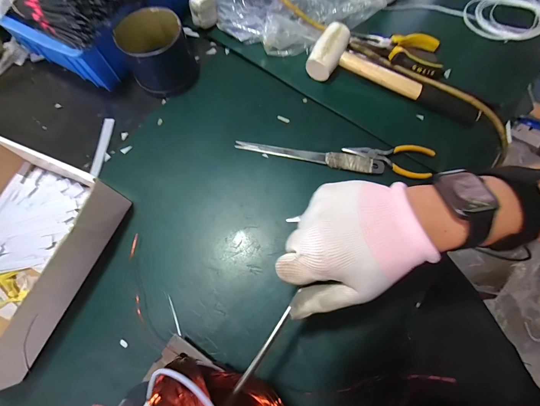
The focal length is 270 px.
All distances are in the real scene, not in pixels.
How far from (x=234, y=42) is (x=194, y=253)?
35.9 centimetres

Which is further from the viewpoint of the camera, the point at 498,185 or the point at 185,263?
the point at 185,263

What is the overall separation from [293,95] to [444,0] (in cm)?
38.1

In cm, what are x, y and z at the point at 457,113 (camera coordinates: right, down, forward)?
(27.9, -13.2, 40.7)

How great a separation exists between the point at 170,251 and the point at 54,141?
0.266 metres

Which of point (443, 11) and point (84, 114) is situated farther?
point (443, 11)

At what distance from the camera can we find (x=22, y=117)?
0.441m

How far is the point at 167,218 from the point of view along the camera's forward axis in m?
0.375

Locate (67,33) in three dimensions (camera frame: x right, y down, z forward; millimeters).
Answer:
(-278, -233, 377)

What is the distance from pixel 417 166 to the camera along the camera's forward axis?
1.267 feet

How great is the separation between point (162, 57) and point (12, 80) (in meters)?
0.296

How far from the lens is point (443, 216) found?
0.689 feet

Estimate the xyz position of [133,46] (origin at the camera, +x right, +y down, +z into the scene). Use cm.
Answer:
(-21.6, -24.7, 43.2)

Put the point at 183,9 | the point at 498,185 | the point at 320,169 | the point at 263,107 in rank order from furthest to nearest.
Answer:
the point at 183,9 > the point at 263,107 > the point at 320,169 > the point at 498,185

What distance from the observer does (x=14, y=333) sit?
270mm

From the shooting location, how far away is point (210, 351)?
1.044 ft

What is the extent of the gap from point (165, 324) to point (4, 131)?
406 mm

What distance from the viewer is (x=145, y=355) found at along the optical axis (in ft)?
1.042

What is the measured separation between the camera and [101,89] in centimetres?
45.5

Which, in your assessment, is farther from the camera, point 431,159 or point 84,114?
point 84,114

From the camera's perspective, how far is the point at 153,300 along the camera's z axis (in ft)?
1.098

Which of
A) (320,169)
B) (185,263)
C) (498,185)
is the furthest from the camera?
(320,169)

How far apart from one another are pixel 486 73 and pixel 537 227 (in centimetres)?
35.4
